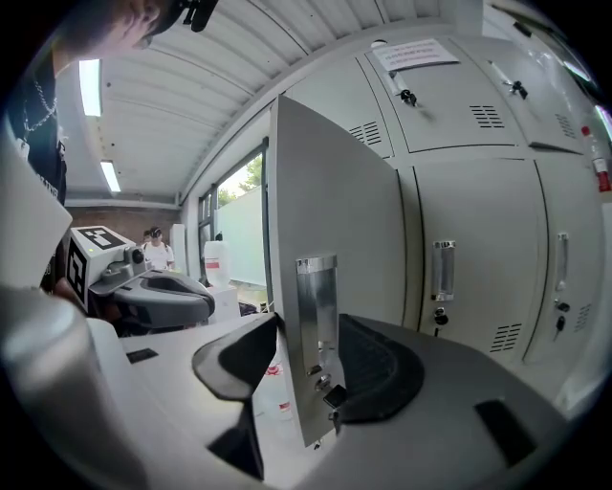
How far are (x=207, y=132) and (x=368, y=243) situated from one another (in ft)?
8.405

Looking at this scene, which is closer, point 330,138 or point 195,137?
point 330,138

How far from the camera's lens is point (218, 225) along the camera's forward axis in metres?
2.466

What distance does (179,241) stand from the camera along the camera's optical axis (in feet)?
8.637

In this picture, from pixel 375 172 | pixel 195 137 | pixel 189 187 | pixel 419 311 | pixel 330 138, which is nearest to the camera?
pixel 330 138

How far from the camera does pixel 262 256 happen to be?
5.619 ft

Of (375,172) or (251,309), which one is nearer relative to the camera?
(375,172)

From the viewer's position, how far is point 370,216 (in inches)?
5.66

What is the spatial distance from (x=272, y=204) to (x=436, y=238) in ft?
0.901

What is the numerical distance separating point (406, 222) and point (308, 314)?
246mm

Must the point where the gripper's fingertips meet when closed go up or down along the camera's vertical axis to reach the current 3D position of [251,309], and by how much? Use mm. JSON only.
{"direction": "down", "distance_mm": 849}

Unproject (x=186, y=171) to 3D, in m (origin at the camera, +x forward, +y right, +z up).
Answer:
(2.302, -2.501, 1.491)

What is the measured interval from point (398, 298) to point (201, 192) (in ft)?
12.678

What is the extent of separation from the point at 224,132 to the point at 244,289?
2.228m

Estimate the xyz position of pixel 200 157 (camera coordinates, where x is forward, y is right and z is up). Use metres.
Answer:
(2.000, -1.908, 1.535)

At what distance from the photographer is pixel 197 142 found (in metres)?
1.623

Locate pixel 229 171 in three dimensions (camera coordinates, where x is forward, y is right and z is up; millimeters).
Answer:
(2132, -1312, 1216)

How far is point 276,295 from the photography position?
9.7 centimetres

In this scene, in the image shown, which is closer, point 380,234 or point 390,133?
point 380,234

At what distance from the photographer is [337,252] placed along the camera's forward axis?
120 mm

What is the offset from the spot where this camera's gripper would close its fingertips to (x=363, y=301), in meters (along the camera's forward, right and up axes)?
(0.029, 0.065, -0.007)

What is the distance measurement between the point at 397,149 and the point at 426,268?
0.784ft

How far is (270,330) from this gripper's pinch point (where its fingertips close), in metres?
0.028

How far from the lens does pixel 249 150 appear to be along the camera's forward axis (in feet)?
5.681

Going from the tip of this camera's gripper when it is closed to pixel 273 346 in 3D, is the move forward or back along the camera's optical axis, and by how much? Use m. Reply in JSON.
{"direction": "back", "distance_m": 0.018}

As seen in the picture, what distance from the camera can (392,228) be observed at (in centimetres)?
17.4

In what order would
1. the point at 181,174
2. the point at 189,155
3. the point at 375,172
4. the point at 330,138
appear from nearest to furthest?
the point at 330,138, the point at 375,172, the point at 189,155, the point at 181,174
